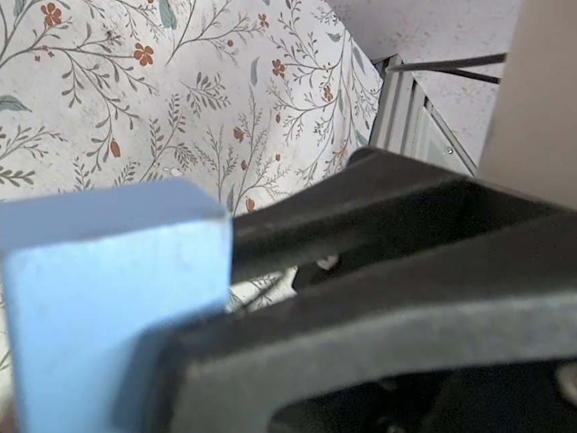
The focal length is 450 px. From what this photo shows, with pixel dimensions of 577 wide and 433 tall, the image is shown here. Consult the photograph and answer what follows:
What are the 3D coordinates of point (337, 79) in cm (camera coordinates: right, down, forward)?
(4.6, -13.8, 52.4)

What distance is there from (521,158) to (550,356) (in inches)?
2.02

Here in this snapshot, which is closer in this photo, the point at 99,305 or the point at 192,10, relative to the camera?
the point at 99,305

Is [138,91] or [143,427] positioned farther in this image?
[138,91]

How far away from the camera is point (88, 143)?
0.26 metres

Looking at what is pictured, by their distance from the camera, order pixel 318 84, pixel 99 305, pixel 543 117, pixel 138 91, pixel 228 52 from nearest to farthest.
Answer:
pixel 99 305 < pixel 543 117 < pixel 138 91 < pixel 228 52 < pixel 318 84

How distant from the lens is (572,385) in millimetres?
83

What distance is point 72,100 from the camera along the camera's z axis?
0.834 ft

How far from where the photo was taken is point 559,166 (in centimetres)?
11.8

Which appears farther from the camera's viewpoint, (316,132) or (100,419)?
(316,132)

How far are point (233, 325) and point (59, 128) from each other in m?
0.23

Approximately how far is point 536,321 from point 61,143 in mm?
240

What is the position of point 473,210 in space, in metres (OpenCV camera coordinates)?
(0.036, -0.002, 0.116)

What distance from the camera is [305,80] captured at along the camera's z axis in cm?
47.7

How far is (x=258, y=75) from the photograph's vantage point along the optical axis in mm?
417

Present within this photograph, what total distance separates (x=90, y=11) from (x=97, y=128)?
80mm

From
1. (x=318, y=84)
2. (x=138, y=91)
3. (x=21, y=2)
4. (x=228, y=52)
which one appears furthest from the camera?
(x=318, y=84)

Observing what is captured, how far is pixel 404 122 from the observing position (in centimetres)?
65.8

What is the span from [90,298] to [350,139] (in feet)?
1.57

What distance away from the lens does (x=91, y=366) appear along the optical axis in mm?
56

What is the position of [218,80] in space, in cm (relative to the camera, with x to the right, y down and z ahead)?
(-5.8, -10.5, 37.2)

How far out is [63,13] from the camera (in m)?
0.26
